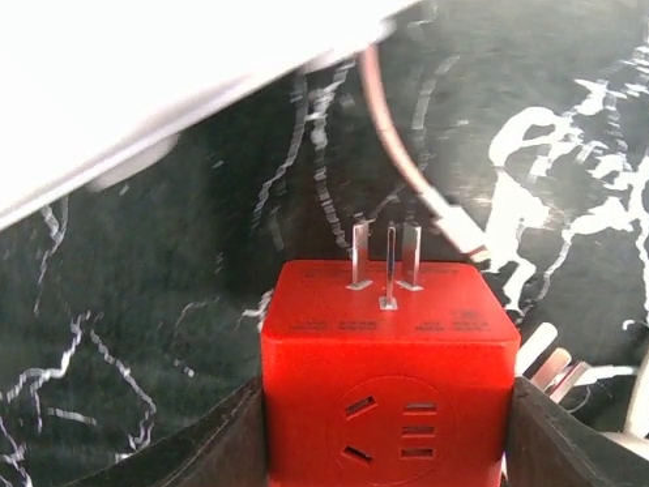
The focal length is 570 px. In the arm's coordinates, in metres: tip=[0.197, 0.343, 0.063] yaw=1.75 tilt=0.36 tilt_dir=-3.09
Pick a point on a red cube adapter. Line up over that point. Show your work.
Red cube adapter: at (384, 377)
Where the gripper would land: (390, 390)
Offset right in the image ≈ -0.002 m
Offset up in the image ≈ 0.015 m
Image right, in the arm's axes = (cos(yaw), sin(yaw)) = (cos(1.75), sin(1.75)) = (-0.178, 0.984)
Image up, in the arm's axes = (-sin(yaw), cos(yaw)) = (-0.984, -0.178)
Move = offset right * image right + offset up * image up = -0.002 * (-0.178, 0.984) + 0.015 * (-0.984, -0.178) = (-0.014, -0.005) m
New position = tip + move = (0.197, 0.343) + (-0.014, -0.005) = (0.183, 0.338) m
Length of the move = sqrt((-0.014)^2 + (-0.005)^2) = 0.015 m
Lined up to begin with (within 0.02 m)? 0.015 < 0.02, so yes
